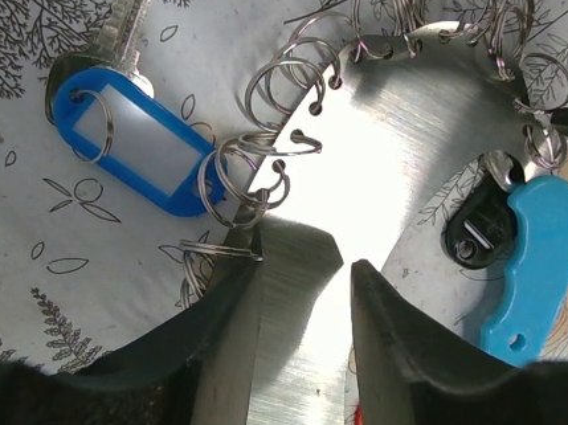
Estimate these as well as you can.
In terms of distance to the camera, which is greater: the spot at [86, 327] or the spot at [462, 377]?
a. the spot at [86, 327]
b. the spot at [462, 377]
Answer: a. the spot at [86, 327]
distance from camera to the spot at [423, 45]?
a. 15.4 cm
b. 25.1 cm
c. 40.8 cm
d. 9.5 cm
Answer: a. 15.4 cm
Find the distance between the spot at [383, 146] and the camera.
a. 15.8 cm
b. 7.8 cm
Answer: a. 15.8 cm
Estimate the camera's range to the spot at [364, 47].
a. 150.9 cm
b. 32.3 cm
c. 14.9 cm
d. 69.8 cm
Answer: c. 14.9 cm
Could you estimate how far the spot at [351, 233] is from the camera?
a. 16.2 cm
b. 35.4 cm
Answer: a. 16.2 cm
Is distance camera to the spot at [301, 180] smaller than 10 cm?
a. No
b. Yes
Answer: a. No
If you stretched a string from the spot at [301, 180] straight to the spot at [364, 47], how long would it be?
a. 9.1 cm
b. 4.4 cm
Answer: b. 4.4 cm
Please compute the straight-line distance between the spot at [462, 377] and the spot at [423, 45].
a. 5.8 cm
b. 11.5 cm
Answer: b. 11.5 cm
